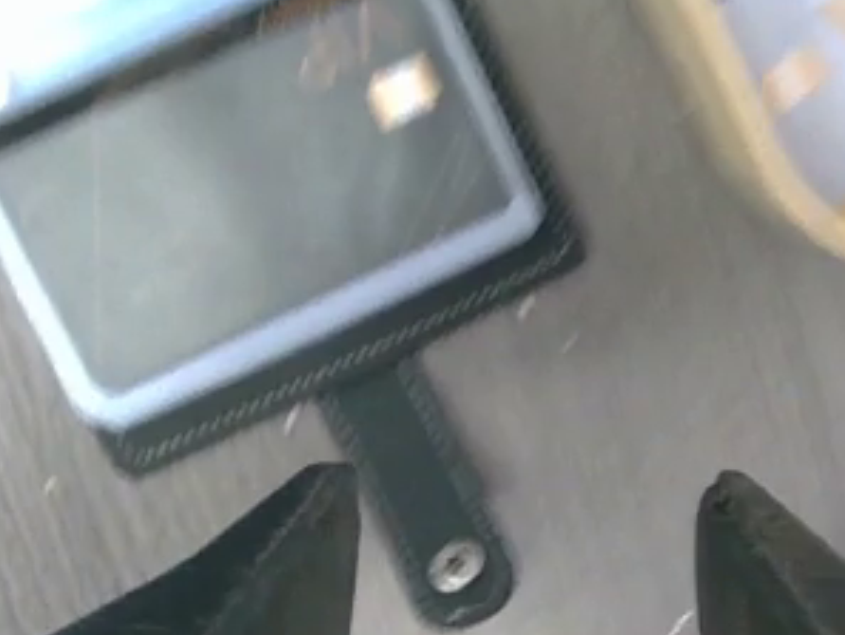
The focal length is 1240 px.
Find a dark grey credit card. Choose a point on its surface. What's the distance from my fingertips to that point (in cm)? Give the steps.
Where the fingertips would meet: at (517, 495), depth ≈ 14.9 cm
Dark grey credit card: at (263, 203), depth ≈ 22.6 cm
Ahead = object depth - fingertip depth = 22.6 - 14.9 = 7.7 cm
Right of the fingertips ≈ -4.8 cm
Down from the fingertips ≈ -4.4 cm
Distance = √(ahead² + right² + down²) = √(7.7² + (-4.8)² + (-4.4)²) = 10.1 cm
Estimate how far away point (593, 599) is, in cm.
26.2
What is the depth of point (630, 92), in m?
0.244
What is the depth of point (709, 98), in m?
0.228
